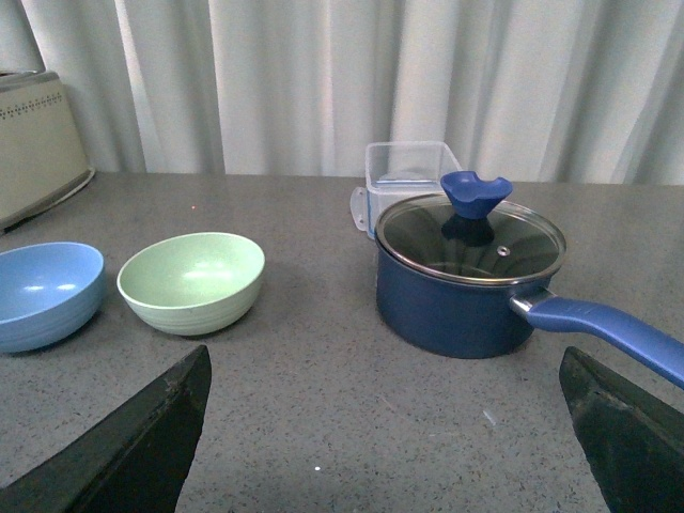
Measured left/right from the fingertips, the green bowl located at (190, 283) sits 17 cm left.
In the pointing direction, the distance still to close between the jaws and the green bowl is 30 cm.
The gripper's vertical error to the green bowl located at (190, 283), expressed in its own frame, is 18 cm down.
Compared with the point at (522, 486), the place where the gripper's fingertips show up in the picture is higher.
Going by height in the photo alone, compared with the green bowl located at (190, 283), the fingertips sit lower.
